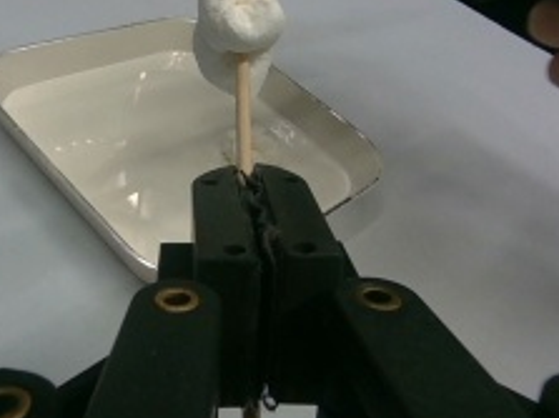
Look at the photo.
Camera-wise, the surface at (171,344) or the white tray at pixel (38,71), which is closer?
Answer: The surface at (171,344), I think.
